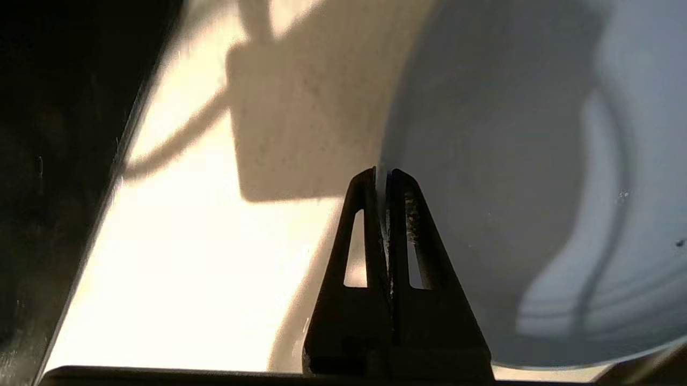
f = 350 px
Estimate depth: the plate @ <510, 187>. I need it in cm.
About 14.5 centimetres.
I need the actual distance from the plate @ <510, 187> to the spot at <514, 192>, not the on-screen one. I need it in cm.
About 0.3 centimetres.
farther from camera: the spot at <372, 96> than the spot at <514, 192>? Reply YES or NO.
NO.
Which is further into the scene, the spot at <195, 103> or the spot at <572, 298>?
The spot at <572, 298>.
what is distance of the spot at <521, 192> to the camera
I need it in cm.
About 14.7 centimetres.
